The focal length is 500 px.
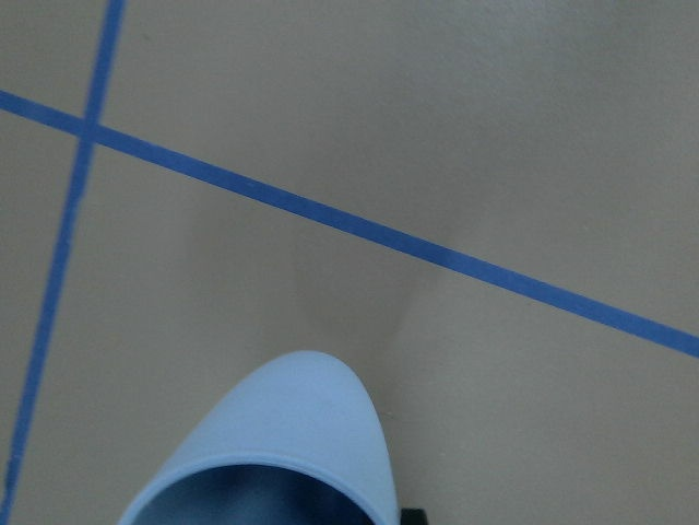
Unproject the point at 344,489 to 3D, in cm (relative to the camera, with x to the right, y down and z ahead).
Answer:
(-0.1, 5.3, 11.6)

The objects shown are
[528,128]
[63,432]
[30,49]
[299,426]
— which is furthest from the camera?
[63,432]

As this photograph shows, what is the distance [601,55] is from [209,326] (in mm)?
251

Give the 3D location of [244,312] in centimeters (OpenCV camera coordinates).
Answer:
(-6.0, 2.9, 28.7)

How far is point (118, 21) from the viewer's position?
27.2 centimetres

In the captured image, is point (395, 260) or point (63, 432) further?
point (63, 432)

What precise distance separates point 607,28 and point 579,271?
0.120m

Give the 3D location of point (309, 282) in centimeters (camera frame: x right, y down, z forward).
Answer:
(-2.2, 1.2, 28.0)

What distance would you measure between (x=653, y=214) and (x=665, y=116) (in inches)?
1.91

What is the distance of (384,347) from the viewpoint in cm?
28.0

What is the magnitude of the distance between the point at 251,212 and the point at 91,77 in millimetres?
116

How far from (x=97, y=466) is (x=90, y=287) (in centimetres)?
11.3

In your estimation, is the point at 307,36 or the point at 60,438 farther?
the point at 60,438

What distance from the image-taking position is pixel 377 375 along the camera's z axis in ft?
0.929

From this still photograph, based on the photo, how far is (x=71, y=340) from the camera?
0.989 feet

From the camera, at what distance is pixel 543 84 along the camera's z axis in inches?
9.92

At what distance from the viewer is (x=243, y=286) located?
0.285 m

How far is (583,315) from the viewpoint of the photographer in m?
0.265

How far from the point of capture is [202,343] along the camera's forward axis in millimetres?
292

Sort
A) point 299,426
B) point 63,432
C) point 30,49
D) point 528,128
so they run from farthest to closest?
point 63,432
point 30,49
point 528,128
point 299,426

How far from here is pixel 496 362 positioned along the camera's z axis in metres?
0.274

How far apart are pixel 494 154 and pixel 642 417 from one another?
0.161 meters

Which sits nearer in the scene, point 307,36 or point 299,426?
point 299,426
